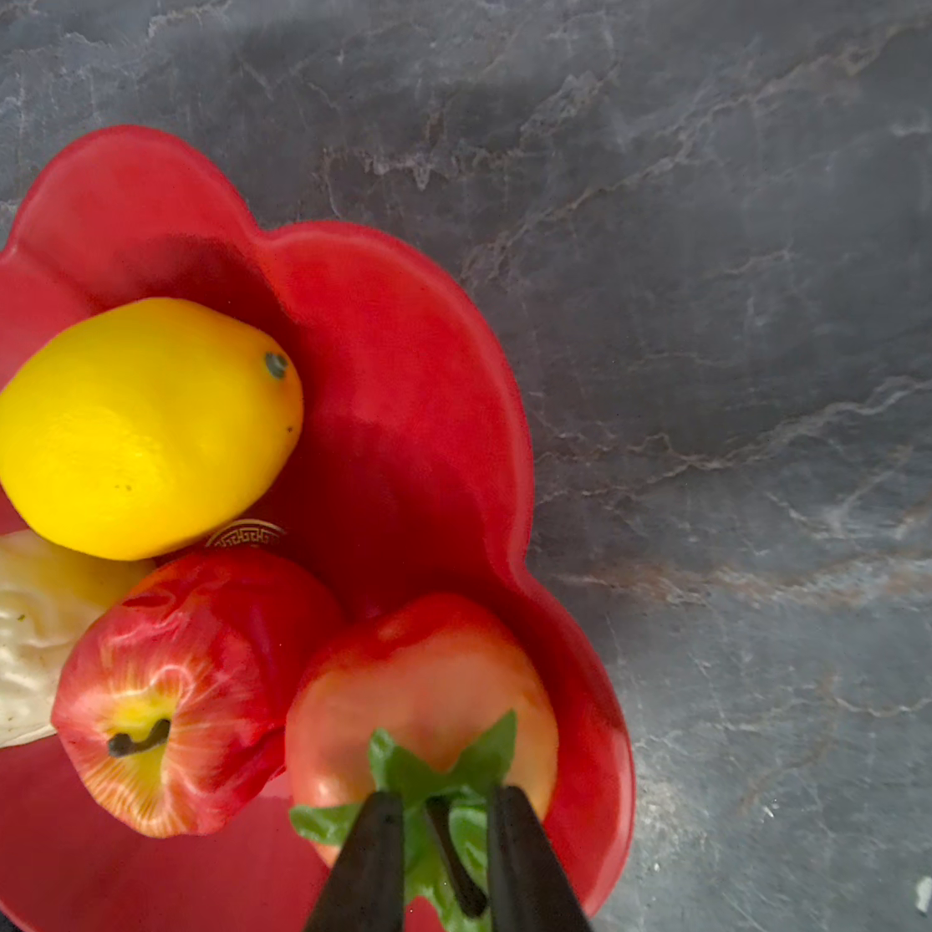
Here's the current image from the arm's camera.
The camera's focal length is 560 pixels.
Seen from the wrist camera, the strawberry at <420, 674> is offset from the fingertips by 3 mm to the left.
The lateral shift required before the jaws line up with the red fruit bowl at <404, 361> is 7 mm to the left.
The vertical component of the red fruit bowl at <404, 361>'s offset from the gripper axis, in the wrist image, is 54 mm up.
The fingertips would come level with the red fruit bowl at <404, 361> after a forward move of 71 mm.
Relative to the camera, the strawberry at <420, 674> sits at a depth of 111 mm.
